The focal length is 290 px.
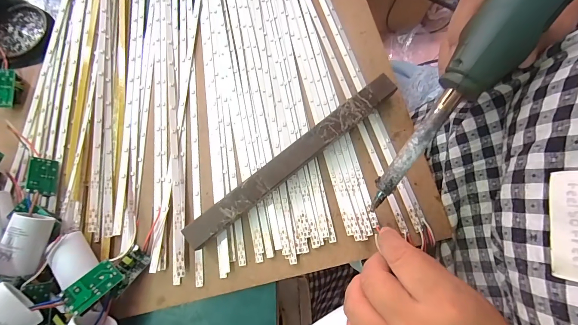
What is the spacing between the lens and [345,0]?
0.30 metres

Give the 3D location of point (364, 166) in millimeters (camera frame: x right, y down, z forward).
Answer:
(67, 4, 255)

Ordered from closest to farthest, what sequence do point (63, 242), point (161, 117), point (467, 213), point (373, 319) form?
point (373, 319), point (63, 242), point (467, 213), point (161, 117)

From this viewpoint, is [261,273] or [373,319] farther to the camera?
[261,273]

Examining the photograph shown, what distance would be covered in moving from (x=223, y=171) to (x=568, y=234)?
0.770ft

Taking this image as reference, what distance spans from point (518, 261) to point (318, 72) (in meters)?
0.21

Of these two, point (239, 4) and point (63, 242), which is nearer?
point (63, 242)

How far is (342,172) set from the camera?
0.25m

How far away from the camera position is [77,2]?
310mm

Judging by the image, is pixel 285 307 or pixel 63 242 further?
pixel 285 307

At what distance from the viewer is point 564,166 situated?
6.35 inches

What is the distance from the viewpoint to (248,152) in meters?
0.26

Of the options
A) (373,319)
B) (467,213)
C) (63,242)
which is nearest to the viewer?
(373,319)

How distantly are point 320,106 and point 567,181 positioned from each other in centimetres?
17.9

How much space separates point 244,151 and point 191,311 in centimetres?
14.0

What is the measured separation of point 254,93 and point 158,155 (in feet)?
0.35

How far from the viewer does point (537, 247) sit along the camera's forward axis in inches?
6.52

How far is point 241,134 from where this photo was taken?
265mm

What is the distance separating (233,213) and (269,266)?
5.4 centimetres

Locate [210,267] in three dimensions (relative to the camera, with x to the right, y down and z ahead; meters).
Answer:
(-0.066, 0.087, 0.238)

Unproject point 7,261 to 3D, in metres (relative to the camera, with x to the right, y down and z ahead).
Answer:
(-0.202, 0.071, 0.206)

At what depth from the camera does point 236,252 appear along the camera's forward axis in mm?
239

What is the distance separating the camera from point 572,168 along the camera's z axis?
15.9cm
